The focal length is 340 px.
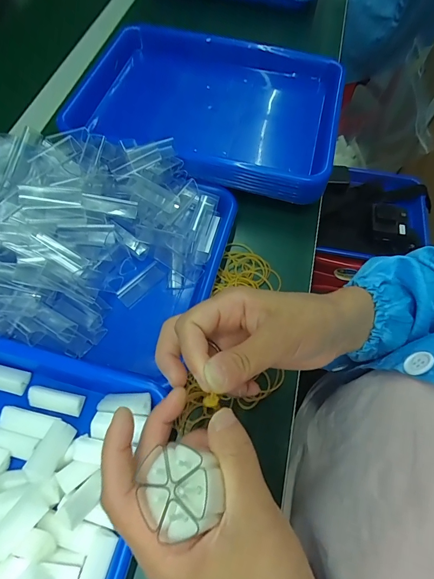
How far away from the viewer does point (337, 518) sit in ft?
0.82

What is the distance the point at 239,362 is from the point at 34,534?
0.20 metres

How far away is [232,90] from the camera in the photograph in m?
0.48

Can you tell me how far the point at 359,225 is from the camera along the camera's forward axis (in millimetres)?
745

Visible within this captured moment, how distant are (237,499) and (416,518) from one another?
10.7 cm

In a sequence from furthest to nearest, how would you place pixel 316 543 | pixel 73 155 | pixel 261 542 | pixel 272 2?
pixel 272 2 → pixel 73 155 → pixel 316 543 → pixel 261 542

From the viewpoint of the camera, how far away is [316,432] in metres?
0.34

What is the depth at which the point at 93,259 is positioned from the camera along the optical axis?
1.171 ft

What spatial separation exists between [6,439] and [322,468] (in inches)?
10.71

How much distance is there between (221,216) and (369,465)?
282 millimetres

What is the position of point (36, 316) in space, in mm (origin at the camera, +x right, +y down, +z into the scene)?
(-173, 26, 328)

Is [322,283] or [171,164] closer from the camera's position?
[171,164]

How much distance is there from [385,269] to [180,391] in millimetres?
192

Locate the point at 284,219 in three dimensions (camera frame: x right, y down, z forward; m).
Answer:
(0.084, -0.086, 0.424)

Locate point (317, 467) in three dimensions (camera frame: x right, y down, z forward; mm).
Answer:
(92, 163, 313)

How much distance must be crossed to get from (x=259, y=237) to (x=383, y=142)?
86.2cm

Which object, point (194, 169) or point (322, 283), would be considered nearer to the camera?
point (194, 169)

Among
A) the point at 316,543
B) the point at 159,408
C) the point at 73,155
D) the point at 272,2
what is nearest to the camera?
the point at 159,408

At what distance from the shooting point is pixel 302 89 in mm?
500

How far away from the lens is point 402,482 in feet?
0.68

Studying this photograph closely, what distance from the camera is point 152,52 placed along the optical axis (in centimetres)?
52.3

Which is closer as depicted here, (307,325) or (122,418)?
(122,418)

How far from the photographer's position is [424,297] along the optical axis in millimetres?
268
